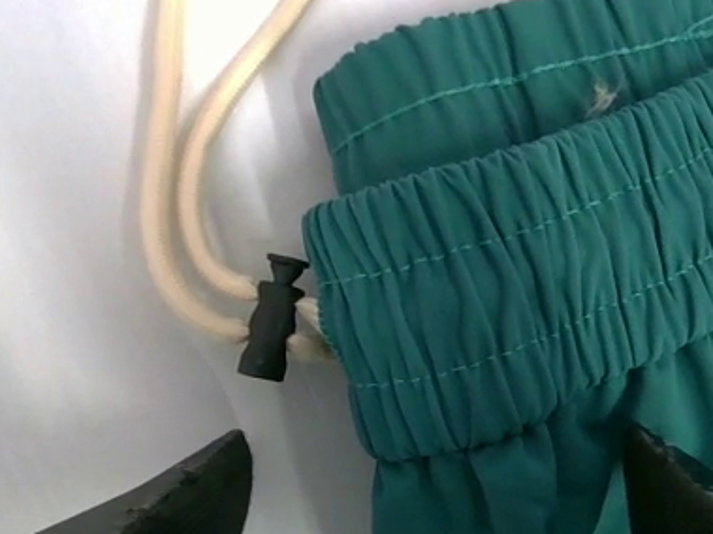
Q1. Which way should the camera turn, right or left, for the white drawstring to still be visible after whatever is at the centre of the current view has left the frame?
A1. left

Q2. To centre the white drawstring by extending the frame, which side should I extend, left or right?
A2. left

